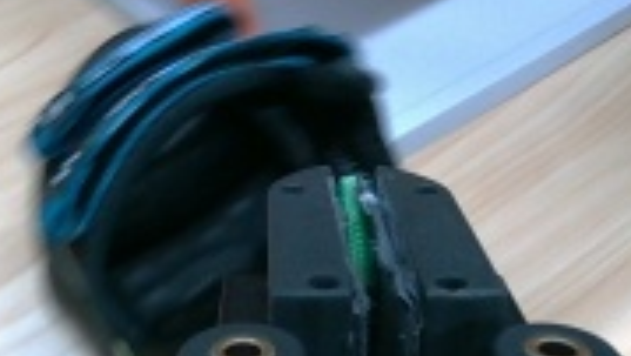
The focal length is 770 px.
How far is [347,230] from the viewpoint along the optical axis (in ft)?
0.34

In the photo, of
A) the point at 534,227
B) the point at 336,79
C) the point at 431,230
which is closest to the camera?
the point at 431,230

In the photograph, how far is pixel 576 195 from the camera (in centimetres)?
25.9

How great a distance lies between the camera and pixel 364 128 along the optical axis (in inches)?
7.49

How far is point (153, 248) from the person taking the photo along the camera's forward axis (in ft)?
0.64

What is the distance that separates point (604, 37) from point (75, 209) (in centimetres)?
23.4

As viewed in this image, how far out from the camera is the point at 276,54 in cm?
19.0

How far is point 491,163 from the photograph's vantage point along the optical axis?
269mm

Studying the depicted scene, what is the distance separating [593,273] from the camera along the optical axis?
235 mm

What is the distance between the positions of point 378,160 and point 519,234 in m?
0.08

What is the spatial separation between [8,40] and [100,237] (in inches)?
6.54

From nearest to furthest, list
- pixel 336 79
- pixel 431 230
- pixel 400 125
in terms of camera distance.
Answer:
pixel 431 230 → pixel 336 79 → pixel 400 125

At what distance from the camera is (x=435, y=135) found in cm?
27.5

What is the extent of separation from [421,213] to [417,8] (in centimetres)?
22.8

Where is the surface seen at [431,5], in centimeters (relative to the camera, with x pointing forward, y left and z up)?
(32.4, -4.8, 7.0)

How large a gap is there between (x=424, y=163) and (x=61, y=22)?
16.3 cm

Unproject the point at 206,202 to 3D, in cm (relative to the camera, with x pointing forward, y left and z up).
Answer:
(19.6, 2.8, -0.7)

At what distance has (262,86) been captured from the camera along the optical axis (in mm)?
187

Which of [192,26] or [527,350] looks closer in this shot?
[527,350]

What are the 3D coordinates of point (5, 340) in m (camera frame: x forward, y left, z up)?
(0.210, 0.087, -0.046)

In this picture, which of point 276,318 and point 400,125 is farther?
point 400,125

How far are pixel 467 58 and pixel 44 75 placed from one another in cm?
16.2

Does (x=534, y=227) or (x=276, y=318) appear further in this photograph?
(x=534, y=227)
